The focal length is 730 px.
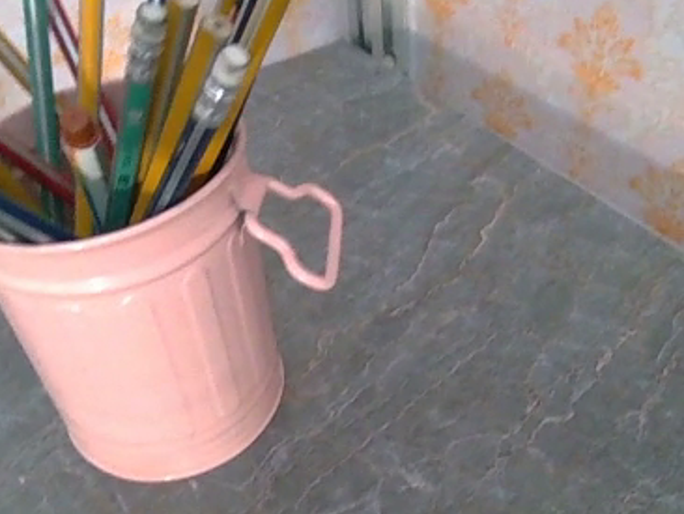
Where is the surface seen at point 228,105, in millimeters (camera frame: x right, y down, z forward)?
(-26, -35, 170)

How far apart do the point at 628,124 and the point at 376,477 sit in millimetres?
269

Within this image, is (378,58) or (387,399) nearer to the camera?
(387,399)

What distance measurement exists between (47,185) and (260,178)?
73 mm

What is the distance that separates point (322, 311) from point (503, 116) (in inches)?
9.95

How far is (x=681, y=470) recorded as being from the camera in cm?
25.5

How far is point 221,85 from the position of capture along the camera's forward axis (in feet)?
0.529

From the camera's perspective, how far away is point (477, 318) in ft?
1.043

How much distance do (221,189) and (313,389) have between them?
0.371ft

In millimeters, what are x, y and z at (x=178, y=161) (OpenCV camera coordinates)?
(-41, -24, 183)

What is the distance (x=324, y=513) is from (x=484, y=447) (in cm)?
6.4

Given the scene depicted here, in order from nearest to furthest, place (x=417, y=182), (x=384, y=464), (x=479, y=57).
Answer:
1. (x=384, y=464)
2. (x=417, y=182)
3. (x=479, y=57)

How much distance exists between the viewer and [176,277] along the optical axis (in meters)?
0.210

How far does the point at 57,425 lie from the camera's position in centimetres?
28.6

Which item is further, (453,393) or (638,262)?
(638,262)

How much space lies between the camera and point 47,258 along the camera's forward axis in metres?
0.192

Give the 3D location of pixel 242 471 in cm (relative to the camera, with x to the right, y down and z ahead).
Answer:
(-3.7, 8.0, 26.4)

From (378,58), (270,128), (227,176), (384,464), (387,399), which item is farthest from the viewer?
(378,58)

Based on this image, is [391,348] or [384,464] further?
[391,348]

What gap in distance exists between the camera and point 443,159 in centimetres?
41.5

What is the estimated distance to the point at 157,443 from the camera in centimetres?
25.0

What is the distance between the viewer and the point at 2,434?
285 millimetres

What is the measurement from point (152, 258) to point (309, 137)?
257 millimetres
